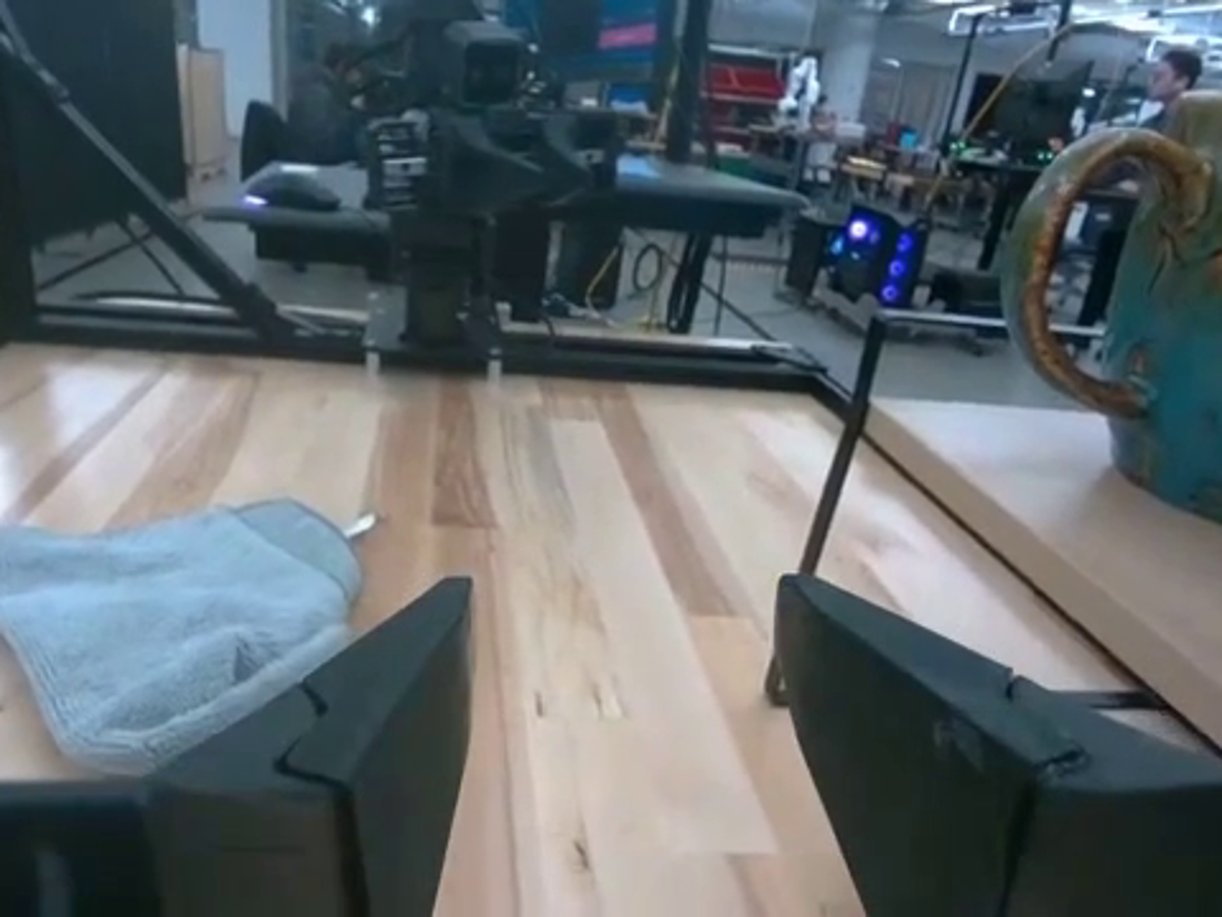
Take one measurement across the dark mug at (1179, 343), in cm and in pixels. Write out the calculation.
Physical size ≈ 11.3 cm
Edges: (1179, 103), (1179, 505)
Apparent size = 505 − 103 = 402 px
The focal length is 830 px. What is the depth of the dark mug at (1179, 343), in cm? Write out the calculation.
Distance from the camera = focal length × physical size ÷ apparent size = 830 × 11.3 ÷ 402 = 23.3 cm
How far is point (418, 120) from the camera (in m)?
0.543
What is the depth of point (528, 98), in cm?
56.6
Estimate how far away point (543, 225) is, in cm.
106.3
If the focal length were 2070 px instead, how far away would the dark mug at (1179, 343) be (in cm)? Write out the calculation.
Distance from the camera = focal length × physical size ÷ apparent size = 2070 × 11.3 ÷ 402 = 58.2 cm
